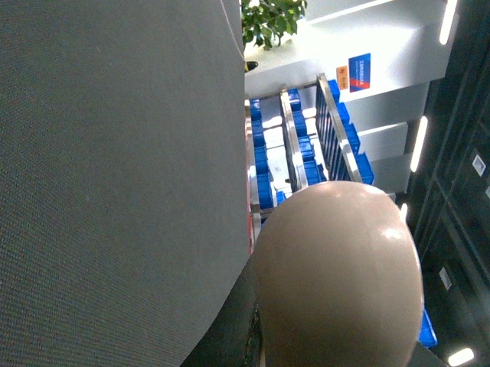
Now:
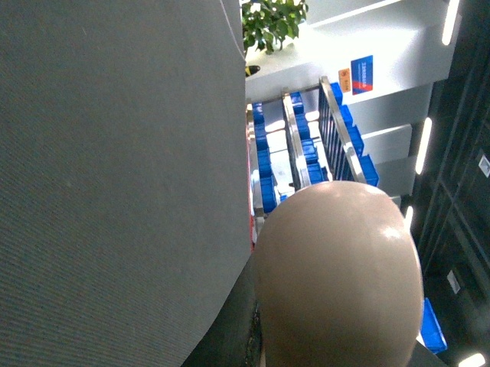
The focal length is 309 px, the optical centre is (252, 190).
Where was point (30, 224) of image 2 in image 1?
[56, 238]
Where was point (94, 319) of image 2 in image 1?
[111, 323]
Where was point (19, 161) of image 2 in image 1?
[45, 180]
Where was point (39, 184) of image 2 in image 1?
[62, 200]
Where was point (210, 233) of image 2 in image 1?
[211, 236]
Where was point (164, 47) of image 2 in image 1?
[168, 55]
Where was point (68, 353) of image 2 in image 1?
[90, 354]
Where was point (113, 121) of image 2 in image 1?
[124, 133]
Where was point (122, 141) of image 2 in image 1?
[133, 153]
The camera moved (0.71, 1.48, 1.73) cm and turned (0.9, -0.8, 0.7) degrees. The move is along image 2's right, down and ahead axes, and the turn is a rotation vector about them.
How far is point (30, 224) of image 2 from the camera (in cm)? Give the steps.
Match in image 1: (56, 238)
Lens distortion: small
With the camera's turn undone = (56, 238) rotated by (-0.9, 0.8, -0.7) degrees = (62, 245)
Shift in x = 62 − 30 = 32 px
Pixels from centre = 62 − 252 = -190 px
Depth = (focal length × move right − pixels from centre × move ahead) / shift = (309 × 0.71 − (-190) × 1.73) / 32 = (219.39 − (-328.7)) / 32 = 548.09 / 32 = 17.1 cm
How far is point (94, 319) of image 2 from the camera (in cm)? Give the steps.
Match in image 1: (111, 323)
Lens distortion: small
With the camera's turn undone = (111, 323) rotated by (-0.9, 0.8, -0.7) degrees = (117, 330)
Shift in x = 117 − 94 = 23 px
Pixels from centre = 117 − 252 = -135 px
Depth = (focal length × move right − pixels from centre × move ahead) / shift = (309 × 0.71 − (-135) × 1.73) / 23 = (219.39 − (-233.55)) / 23 = 452.94 / 23 = 19.7 cm
